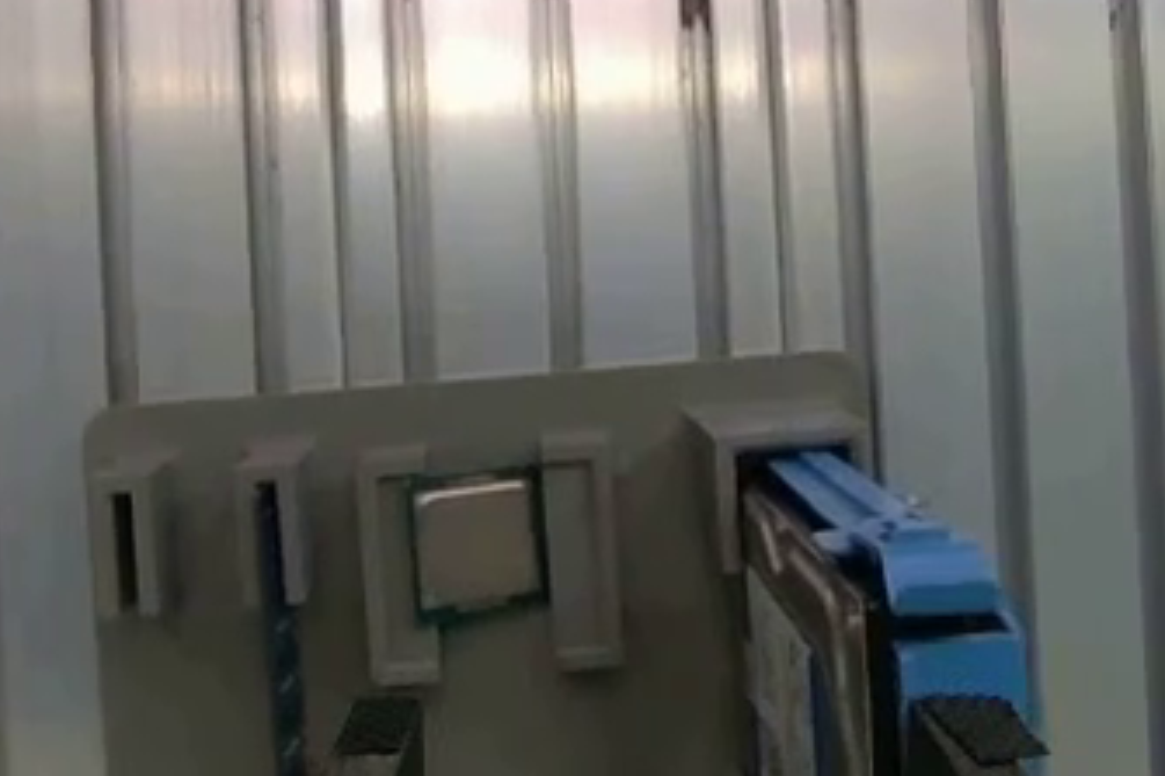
To grasp the chip, the gripper must open about 3.3 centimetres.
The camera is separated from the chip by 35.5 centimetres.
